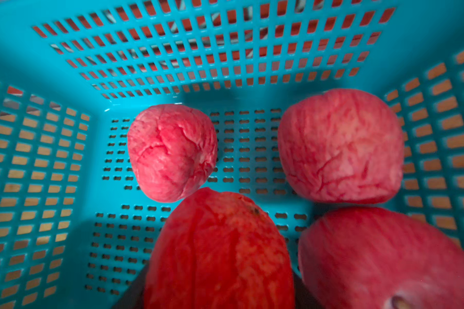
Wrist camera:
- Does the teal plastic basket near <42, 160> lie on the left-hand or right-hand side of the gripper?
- Left, no doubt.
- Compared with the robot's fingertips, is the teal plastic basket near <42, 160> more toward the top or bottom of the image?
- The teal plastic basket near <42, 160> is closer to the top edge than the robot's fingertips.
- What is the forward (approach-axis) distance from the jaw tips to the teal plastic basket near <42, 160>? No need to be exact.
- About 8 centimeters, forward only.
